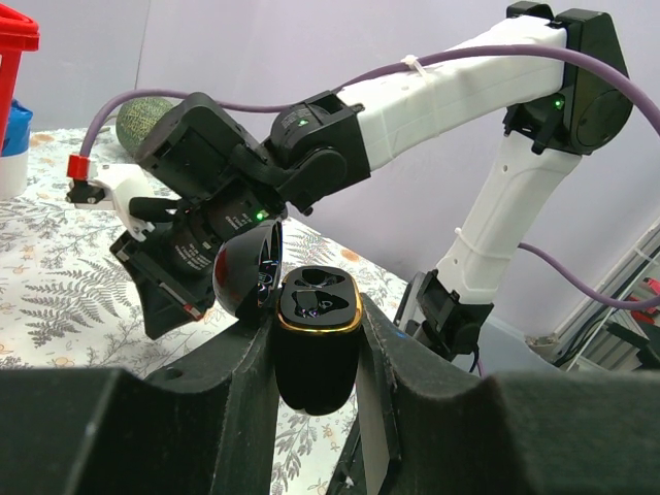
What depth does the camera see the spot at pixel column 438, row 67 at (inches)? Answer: approximately 12.5 in
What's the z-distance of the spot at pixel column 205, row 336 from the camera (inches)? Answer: approximately 18.4 in
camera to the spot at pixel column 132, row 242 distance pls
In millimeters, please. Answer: approximately 338 mm
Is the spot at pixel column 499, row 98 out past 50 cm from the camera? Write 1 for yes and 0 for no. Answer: 0
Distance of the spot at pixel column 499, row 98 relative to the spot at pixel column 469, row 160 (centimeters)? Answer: approximately 41.6 cm
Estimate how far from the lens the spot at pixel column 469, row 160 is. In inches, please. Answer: approximately 28.6 in
